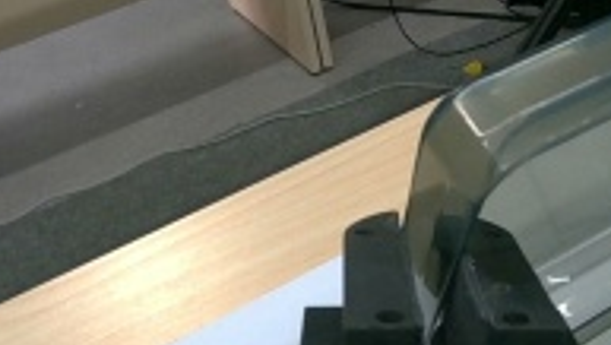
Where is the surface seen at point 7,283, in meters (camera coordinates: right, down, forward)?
(-0.579, 0.220, 1.385)

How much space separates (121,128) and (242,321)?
1.569 metres

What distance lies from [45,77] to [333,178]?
1.892 meters

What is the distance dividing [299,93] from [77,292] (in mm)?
1426

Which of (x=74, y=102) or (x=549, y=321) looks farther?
(x=74, y=102)

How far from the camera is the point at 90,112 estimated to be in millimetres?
1878

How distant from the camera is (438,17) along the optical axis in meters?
1.900

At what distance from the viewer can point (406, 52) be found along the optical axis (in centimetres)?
180.2

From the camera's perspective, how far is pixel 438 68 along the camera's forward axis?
1.701 metres

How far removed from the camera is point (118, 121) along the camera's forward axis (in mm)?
1810

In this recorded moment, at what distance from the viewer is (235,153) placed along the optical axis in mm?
1589

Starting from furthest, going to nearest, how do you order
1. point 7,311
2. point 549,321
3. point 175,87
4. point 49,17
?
1. point 175,87
2. point 49,17
3. point 7,311
4. point 549,321

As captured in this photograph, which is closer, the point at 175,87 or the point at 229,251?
the point at 229,251

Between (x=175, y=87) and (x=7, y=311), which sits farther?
(x=175, y=87)

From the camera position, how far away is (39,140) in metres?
1.807

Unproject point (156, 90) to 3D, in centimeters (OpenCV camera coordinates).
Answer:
(-39.2, -21.6, 190.5)

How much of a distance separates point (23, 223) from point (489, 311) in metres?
1.594

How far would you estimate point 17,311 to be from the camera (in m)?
0.342

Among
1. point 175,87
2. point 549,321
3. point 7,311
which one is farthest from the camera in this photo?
point 175,87

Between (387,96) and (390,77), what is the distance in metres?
0.086

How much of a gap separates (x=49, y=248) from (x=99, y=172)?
252 mm

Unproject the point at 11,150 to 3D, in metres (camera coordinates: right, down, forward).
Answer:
(-0.731, -0.051, 1.795)

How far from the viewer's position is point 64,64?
2.137m
